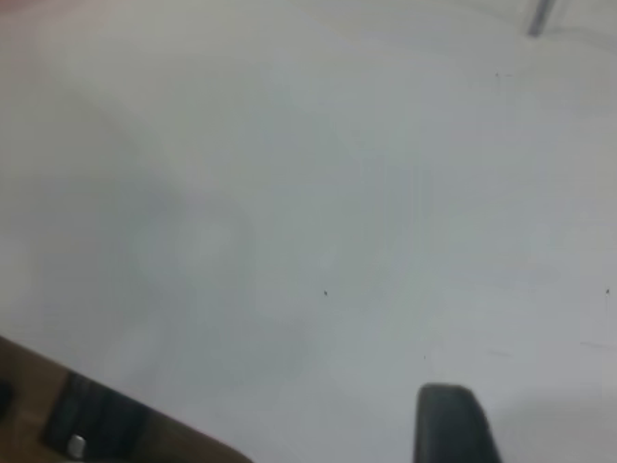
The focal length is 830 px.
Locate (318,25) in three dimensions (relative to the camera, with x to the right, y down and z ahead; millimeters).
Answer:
(5, -106, 430)

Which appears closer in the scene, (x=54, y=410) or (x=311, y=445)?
(x=311, y=445)

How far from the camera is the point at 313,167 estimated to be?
41.5 centimetres

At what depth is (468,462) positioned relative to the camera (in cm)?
10.2

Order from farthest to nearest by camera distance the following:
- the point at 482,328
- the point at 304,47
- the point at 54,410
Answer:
the point at 54,410
the point at 304,47
the point at 482,328

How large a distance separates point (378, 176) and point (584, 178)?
0.093 metres

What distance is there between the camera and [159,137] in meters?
0.435

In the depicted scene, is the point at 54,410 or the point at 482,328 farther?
the point at 54,410

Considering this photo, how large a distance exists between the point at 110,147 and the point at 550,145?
0.222 meters

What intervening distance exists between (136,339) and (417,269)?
14.5 cm

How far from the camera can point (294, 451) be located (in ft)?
1.275

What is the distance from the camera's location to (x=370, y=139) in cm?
41.2

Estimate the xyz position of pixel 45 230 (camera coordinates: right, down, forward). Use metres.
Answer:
(-0.140, 0.000, 0.438)

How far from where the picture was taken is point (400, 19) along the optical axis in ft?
1.383

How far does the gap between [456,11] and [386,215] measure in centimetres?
10.7

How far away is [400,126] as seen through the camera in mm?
410

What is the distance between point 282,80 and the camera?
428 millimetres

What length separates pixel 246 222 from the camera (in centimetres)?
41.6

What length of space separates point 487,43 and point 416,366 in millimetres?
159

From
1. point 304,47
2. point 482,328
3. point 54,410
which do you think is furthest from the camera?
point 54,410

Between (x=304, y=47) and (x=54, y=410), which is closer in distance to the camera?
(x=304, y=47)

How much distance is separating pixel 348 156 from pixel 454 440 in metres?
0.312

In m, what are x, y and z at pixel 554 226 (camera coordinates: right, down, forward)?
(0.112, -0.002, 0.386)
